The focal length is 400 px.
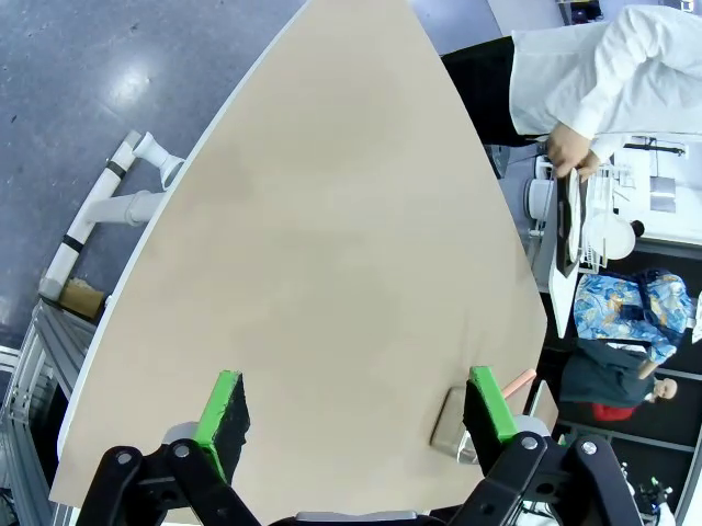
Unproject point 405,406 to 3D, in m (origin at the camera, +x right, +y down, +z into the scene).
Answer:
(0.074, 0.183, 0.507)

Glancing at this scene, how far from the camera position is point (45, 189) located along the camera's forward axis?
2.505 ft

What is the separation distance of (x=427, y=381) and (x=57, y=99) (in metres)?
1.05

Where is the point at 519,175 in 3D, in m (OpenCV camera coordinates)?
(1.363, -0.752, 2.952)

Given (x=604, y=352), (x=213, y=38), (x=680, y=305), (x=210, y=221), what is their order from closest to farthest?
(x=210, y=221) < (x=213, y=38) < (x=680, y=305) < (x=604, y=352)

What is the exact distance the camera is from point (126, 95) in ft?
2.91

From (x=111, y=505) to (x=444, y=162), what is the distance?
51.4cm

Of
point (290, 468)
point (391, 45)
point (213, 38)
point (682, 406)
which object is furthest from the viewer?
point (682, 406)

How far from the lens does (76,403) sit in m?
0.20

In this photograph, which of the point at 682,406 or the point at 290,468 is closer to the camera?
the point at 290,468

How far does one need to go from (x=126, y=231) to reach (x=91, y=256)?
120 mm

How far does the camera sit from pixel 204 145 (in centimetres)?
25.2

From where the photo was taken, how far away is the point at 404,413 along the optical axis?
50.7 cm

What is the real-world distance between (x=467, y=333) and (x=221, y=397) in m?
0.57

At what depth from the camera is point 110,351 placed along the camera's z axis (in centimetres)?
21.5

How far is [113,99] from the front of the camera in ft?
2.82

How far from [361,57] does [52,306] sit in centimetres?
82.1

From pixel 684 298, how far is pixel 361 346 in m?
1.87

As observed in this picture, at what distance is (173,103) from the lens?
39.27 inches

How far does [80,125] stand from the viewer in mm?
806

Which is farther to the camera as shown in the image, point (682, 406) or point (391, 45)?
point (682, 406)

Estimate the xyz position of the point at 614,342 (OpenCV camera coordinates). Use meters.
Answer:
(1.335, 0.369, 1.677)
